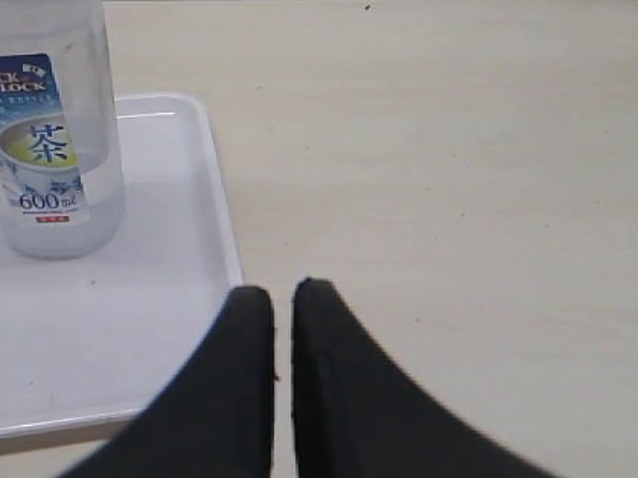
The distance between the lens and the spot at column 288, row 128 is 51 cm.
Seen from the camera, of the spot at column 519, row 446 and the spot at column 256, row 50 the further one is the spot at column 256, row 50.
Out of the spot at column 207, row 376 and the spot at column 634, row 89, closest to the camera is the spot at column 207, row 376.
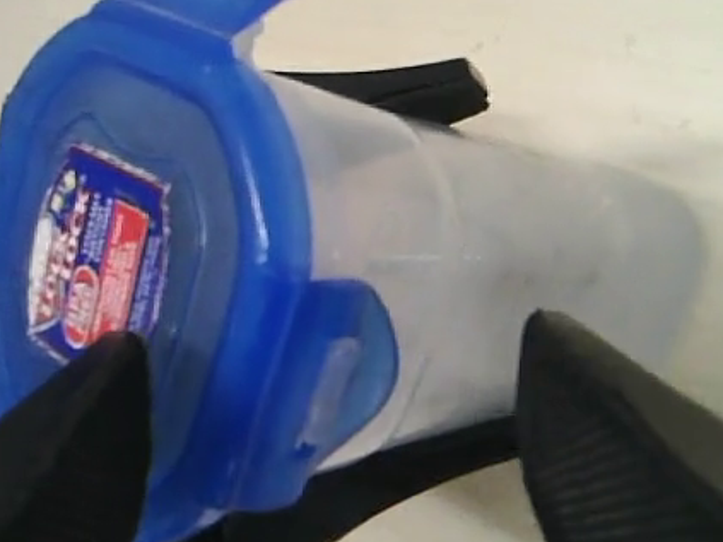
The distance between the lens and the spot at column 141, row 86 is 12 cm.
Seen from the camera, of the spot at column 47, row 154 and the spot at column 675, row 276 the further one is the spot at column 675, row 276.
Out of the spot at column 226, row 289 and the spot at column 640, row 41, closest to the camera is the spot at column 226, row 289.
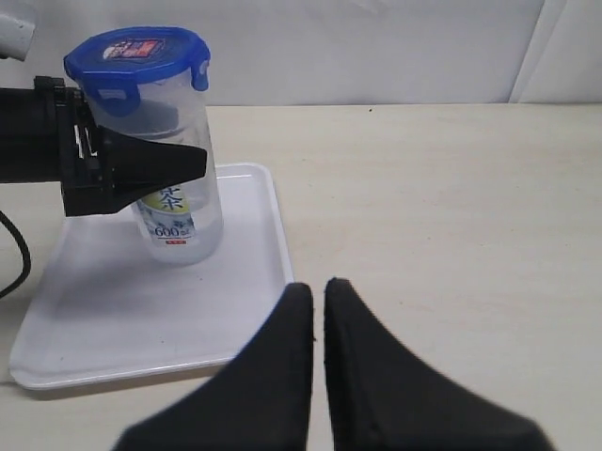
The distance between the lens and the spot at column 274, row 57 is 64 cm.
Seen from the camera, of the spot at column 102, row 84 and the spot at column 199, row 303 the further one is the spot at column 199, row 303.
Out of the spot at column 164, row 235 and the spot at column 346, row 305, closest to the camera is the spot at column 346, row 305.
